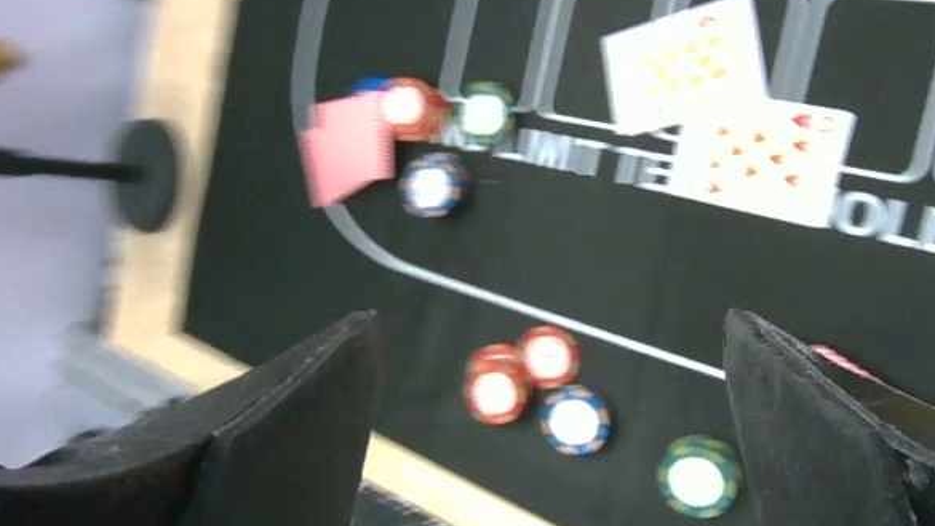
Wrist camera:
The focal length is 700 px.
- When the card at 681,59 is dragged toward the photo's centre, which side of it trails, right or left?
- Right.
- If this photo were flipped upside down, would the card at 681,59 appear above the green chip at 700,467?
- No.
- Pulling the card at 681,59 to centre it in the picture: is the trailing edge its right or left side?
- Right.
